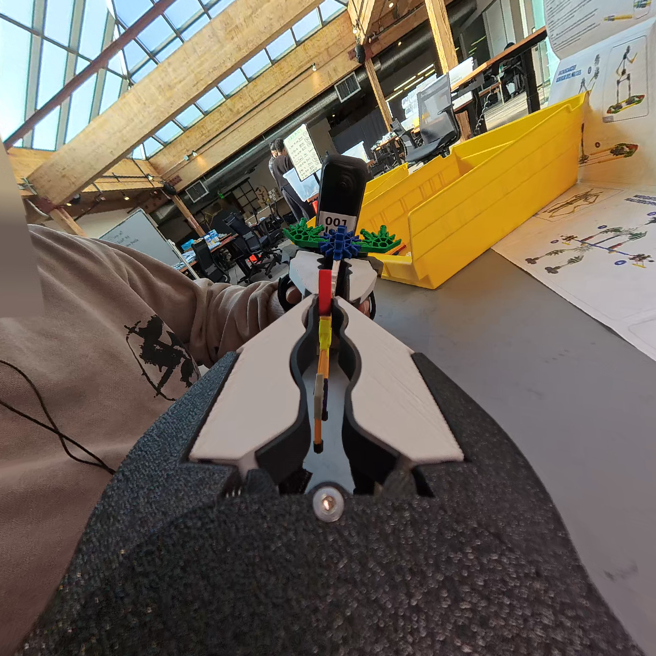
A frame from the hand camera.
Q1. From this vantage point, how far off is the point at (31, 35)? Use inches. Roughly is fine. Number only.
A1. 180

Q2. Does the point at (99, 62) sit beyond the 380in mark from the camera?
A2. No

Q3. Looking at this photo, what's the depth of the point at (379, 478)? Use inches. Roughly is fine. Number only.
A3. 3

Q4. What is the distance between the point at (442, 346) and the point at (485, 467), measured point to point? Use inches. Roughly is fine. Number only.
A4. 8

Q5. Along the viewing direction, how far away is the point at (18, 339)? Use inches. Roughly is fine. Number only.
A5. 9

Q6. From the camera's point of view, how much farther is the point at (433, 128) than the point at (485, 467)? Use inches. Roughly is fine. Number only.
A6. 126

